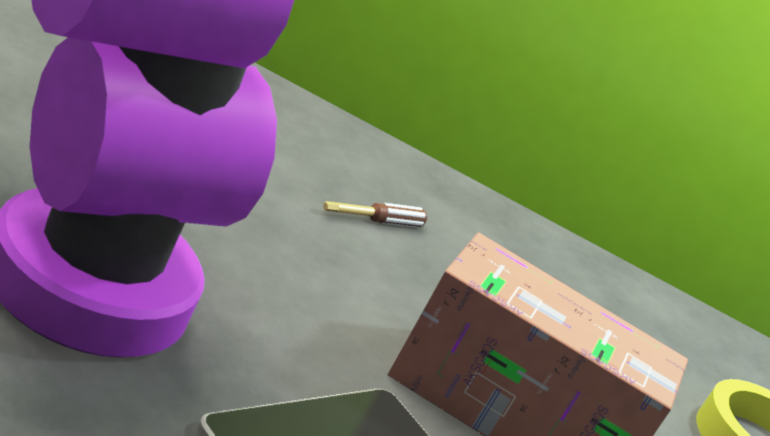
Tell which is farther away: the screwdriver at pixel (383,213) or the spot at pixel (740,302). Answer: the spot at pixel (740,302)
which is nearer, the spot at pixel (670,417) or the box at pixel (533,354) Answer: the box at pixel (533,354)
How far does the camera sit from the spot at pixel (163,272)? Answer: 81.4 centimetres
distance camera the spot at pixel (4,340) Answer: 75.8 centimetres
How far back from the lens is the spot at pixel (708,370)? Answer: 109.9 centimetres
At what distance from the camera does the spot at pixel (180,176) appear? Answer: 74.4 centimetres
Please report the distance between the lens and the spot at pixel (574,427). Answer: 86.0 centimetres
